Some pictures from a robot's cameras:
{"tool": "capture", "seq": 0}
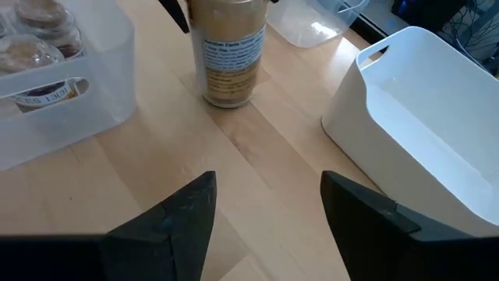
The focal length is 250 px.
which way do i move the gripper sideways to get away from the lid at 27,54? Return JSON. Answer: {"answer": "right"}
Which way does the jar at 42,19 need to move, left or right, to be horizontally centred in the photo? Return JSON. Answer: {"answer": "right"}
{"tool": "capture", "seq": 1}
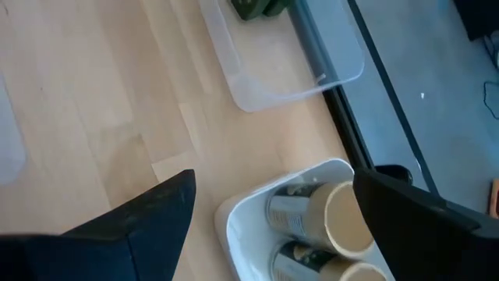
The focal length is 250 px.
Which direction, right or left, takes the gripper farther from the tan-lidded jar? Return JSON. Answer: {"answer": "left"}
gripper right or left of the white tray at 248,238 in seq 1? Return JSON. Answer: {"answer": "right"}
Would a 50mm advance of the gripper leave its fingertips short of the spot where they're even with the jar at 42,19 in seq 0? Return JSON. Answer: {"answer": true}
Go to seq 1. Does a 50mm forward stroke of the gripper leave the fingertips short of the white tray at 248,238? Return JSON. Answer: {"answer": true}
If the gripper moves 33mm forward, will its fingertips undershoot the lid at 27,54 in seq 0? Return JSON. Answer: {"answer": true}
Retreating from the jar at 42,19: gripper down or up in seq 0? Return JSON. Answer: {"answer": "down"}
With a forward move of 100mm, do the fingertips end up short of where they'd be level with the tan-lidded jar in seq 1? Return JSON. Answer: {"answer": false}
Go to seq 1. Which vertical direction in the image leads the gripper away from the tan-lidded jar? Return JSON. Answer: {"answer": "up"}
